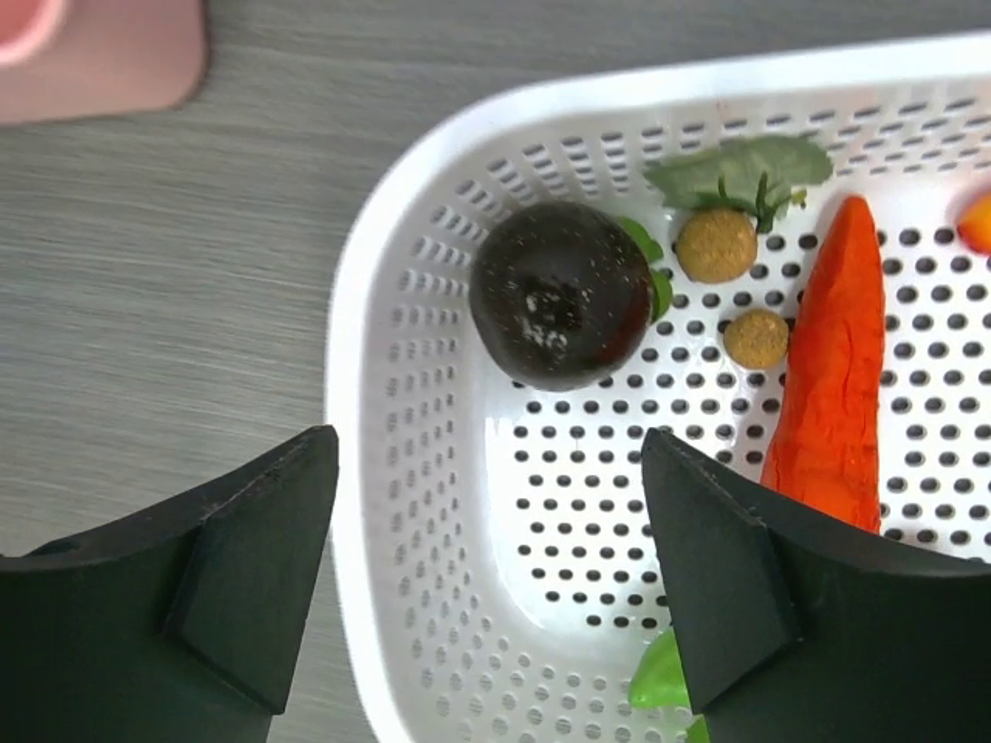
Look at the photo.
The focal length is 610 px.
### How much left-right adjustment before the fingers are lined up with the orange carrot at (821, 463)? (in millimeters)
111 to the right

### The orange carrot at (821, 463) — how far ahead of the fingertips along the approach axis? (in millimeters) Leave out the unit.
24

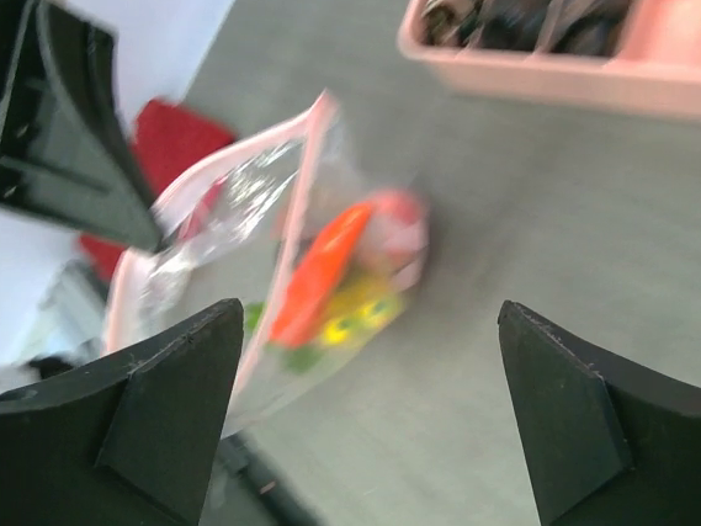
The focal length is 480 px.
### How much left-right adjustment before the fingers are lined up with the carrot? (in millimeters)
30 to the left

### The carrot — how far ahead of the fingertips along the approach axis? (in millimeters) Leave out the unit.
83

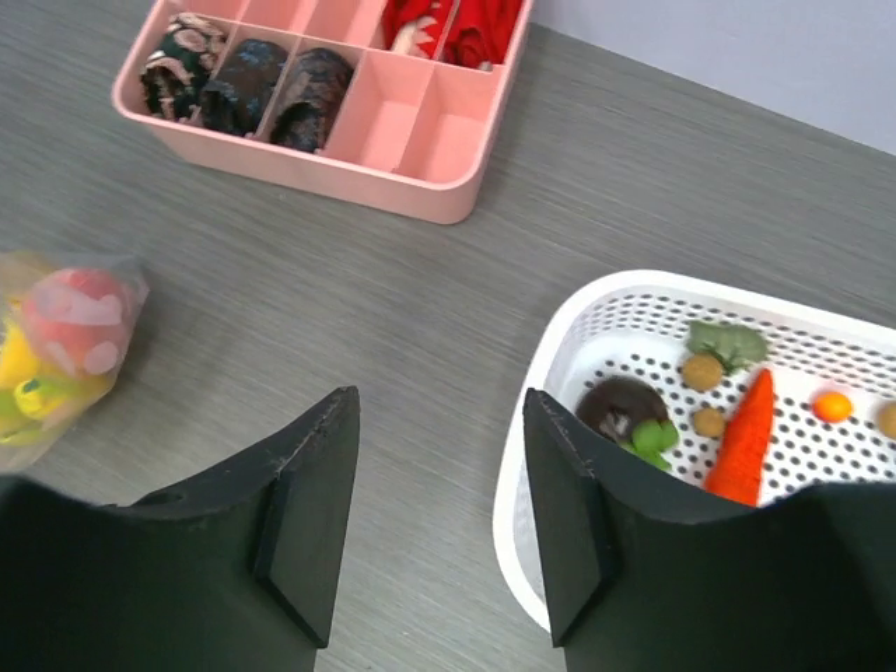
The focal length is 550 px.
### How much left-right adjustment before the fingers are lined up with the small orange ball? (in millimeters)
281 to the right

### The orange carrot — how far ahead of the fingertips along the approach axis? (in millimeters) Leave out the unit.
82

